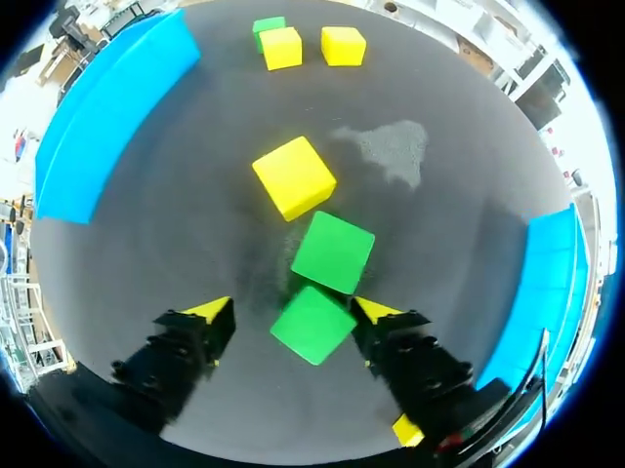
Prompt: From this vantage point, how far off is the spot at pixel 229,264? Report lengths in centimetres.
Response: Relative to the camera, the spot at pixel 229,264 sits at a depth of 11.6 centimetres.

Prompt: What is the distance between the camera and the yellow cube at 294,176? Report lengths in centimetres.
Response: The range from the camera to the yellow cube at 294,176 is 9.2 centimetres.

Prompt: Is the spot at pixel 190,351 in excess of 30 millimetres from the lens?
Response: Yes

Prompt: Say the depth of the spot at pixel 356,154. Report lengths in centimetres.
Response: The spot at pixel 356,154 has a depth from the camera of 12.2 centimetres.

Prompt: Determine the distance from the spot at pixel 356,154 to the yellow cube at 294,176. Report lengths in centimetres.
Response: Between the spot at pixel 356,154 and the yellow cube at 294,176, the distance is 5.5 centimetres.

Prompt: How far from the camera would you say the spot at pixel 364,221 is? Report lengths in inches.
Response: The distance between the lens and the spot at pixel 364,221 is 4.6 inches.

